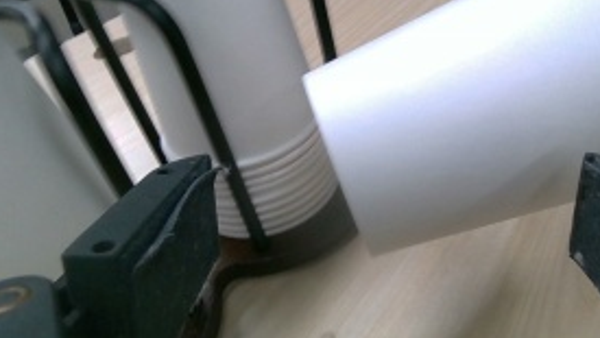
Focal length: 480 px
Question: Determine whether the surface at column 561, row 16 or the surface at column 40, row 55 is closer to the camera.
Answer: the surface at column 561, row 16

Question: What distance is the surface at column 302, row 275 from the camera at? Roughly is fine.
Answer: 21 cm

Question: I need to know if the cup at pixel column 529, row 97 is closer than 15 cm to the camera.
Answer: yes

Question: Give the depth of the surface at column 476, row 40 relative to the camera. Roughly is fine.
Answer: 10 cm

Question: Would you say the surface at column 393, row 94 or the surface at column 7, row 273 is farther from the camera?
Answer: the surface at column 7, row 273

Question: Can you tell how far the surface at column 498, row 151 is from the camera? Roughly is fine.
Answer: 10 cm

